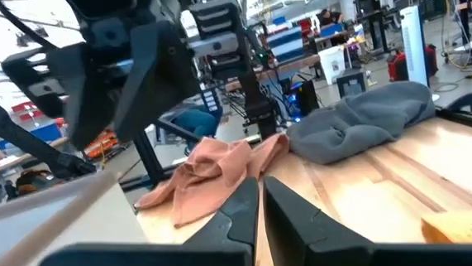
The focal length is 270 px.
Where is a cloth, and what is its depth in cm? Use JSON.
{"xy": [364, 122], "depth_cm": 59.0}
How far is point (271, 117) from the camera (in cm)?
75.1
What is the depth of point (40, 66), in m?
0.218
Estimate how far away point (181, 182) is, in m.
0.680
